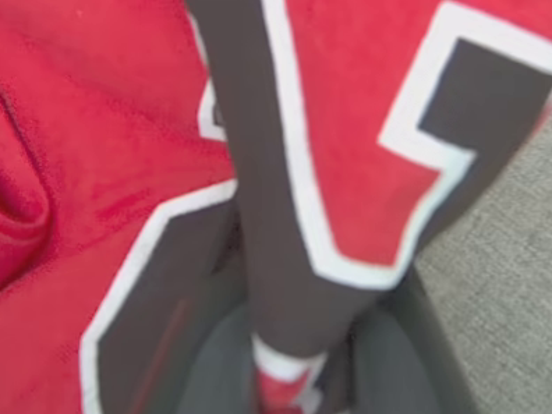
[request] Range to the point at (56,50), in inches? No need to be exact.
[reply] 5 inches
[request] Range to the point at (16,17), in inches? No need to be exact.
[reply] 5 inches
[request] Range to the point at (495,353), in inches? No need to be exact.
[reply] 6 inches
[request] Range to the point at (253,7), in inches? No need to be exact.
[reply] 3 inches
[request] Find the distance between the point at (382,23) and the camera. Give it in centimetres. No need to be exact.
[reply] 6 centimetres
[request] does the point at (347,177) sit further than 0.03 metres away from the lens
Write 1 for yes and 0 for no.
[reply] 1
